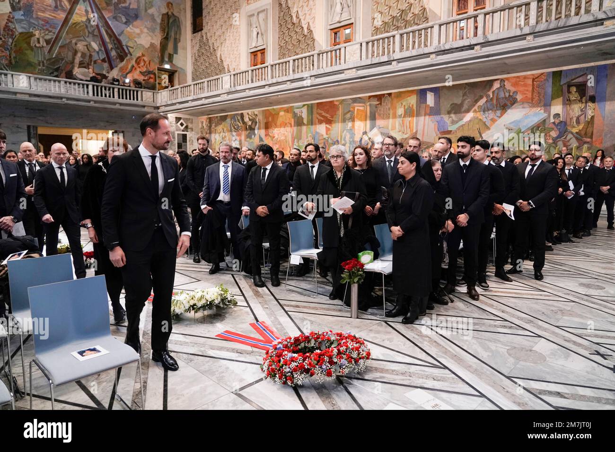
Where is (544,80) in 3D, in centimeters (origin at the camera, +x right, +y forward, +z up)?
(580, 1051, 357)

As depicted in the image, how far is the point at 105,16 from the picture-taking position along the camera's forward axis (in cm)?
2122

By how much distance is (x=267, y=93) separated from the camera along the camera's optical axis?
15.8 m

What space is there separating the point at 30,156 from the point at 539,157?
7921 millimetres

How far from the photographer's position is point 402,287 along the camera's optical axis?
14.5 ft

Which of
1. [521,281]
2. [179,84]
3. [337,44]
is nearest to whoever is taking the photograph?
[521,281]

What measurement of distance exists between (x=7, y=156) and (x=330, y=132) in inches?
390

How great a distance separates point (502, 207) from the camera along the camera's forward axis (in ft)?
19.0

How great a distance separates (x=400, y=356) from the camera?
11.9 feet

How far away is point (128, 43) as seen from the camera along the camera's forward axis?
2202 cm

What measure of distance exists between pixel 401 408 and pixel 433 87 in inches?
446

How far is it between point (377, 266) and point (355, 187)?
96 centimetres

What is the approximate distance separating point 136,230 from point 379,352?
87.9 inches

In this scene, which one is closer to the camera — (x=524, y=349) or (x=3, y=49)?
(x=524, y=349)

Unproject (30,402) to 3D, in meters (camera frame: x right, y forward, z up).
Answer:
(-1.75, 2.71, -1.12)

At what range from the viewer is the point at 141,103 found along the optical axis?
69.4ft

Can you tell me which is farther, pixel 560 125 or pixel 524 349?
pixel 560 125

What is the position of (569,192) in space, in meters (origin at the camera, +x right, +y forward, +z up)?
(5.51, 9.03, 0.71)

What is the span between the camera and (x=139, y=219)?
3.05 meters

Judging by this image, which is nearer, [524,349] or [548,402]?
[548,402]

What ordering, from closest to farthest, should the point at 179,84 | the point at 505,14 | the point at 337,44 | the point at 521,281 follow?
the point at 521,281
the point at 505,14
the point at 337,44
the point at 179,84

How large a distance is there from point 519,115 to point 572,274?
5838 mm

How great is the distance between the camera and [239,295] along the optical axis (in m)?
5.37
